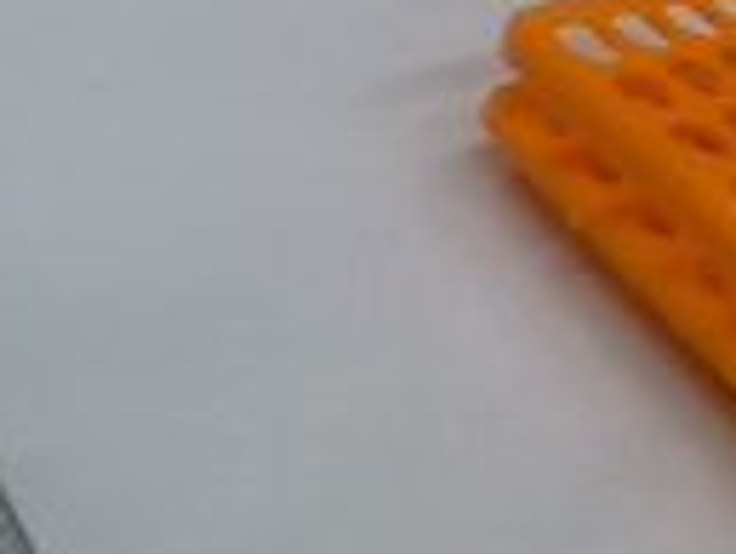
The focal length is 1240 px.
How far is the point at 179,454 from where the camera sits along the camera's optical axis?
0.270 metres

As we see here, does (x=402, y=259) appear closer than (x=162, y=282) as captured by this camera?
No

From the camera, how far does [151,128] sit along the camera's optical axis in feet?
1.135

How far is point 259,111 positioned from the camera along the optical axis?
0.362 metres

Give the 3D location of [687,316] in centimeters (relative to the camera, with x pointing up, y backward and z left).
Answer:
(-1.0, -31.8, -8.1)

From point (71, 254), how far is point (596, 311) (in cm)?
14.0

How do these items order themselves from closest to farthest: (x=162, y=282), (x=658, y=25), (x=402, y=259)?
(x=162, y=282) < (x=402, y=259) < (x=658, y=25)

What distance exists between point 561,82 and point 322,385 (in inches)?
4.19

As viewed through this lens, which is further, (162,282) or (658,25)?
(658,25)

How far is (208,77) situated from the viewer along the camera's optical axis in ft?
1.207

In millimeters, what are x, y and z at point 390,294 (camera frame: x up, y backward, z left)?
(-4, -324, -6)

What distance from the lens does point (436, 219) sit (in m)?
0.349

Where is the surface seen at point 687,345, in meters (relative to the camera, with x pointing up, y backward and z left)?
(-0.018, -0.337, -0.085)

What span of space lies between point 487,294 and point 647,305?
0.046 meters

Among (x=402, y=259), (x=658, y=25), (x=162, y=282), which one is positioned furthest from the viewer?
(x=658, y=25)

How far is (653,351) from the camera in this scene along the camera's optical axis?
0.332 meters

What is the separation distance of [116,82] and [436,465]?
150 mm

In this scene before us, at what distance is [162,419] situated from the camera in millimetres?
276

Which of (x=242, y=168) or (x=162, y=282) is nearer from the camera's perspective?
(x=162, y=282)

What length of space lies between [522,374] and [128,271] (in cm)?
10.2

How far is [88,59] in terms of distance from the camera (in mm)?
359

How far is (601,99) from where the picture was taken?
32.4 cm

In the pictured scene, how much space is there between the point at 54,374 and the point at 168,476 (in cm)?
3.6
